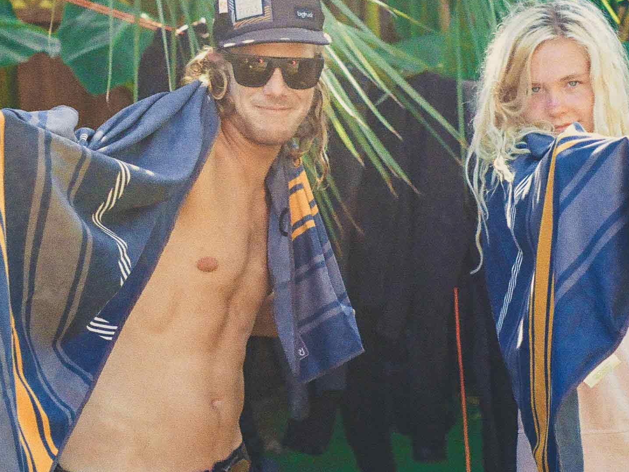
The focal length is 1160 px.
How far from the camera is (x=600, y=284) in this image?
2.05 metres

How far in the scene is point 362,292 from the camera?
3542 mm

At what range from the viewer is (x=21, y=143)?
1962mm

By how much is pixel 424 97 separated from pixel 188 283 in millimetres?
1200

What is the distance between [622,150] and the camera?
81.0 inches

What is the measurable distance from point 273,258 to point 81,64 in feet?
5.10

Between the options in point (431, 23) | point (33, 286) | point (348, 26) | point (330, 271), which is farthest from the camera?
point (431, 23)

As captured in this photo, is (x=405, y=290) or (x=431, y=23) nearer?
(x=405, y=290)

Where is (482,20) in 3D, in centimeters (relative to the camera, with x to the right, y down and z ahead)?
(48, -62, 332)

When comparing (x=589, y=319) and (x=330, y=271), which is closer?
(x=589, y=319)

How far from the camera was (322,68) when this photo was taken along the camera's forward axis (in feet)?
7.81

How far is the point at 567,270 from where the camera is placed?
2.08 meters

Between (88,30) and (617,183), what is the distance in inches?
90.7

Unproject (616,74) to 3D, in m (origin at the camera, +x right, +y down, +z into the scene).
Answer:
(0.63, -0.34, 2.43)

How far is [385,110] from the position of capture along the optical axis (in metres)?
3.48

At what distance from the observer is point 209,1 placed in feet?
9.14

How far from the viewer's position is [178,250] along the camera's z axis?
236 centimetres

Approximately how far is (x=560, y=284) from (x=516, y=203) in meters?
0.23

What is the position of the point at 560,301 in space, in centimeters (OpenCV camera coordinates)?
(44, 12, 208)

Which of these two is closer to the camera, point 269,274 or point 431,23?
point 269,274

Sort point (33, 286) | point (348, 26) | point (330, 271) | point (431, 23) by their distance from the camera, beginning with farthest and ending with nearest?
point (431, 23) → point (348, 26) → point (330, 271) → point (33, 286)

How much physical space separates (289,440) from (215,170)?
1.45 m

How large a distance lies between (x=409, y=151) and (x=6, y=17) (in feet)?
4.65
